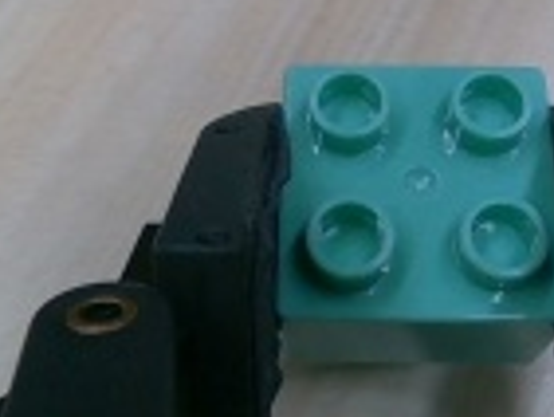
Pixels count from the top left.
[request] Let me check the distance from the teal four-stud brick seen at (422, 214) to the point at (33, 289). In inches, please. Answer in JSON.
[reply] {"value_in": 2.4}
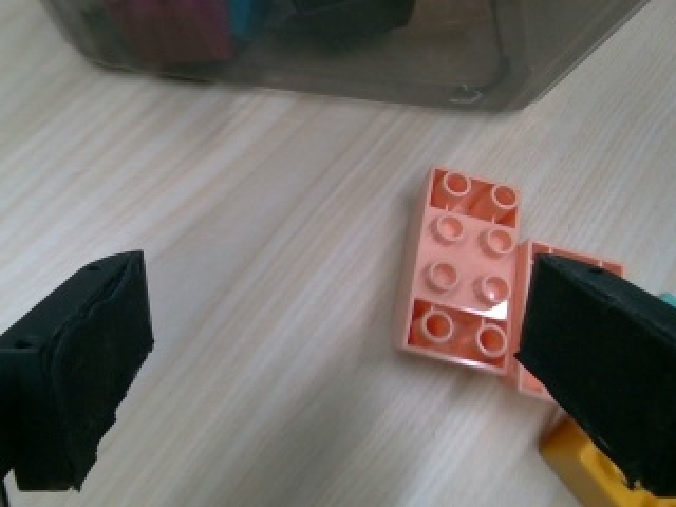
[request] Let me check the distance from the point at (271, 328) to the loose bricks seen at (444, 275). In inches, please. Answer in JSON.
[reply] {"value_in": 2.3}
